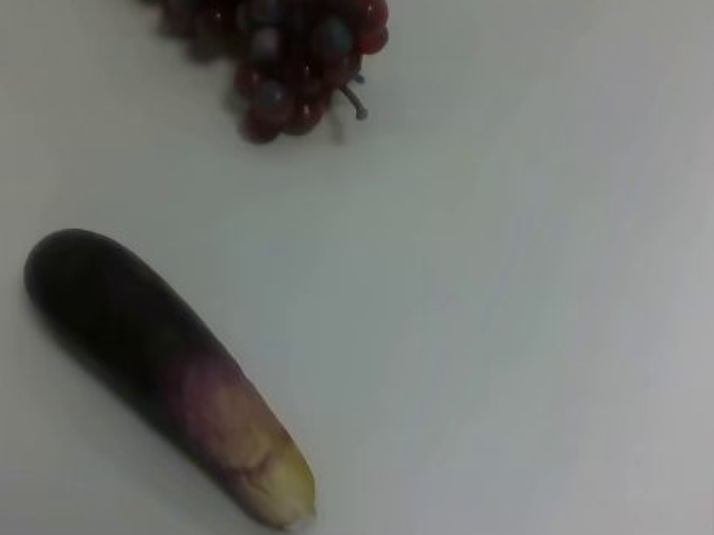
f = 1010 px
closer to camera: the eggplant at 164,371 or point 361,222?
The eggplant at 164,371

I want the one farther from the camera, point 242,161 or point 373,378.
Point 242,161

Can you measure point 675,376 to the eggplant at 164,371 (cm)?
Around 20.1 centimeters

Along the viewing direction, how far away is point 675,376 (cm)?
Around 40.7 centimeters

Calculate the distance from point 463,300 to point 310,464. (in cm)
Around 9.5 centimeters

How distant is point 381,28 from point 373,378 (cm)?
Around 15.2 centimeters

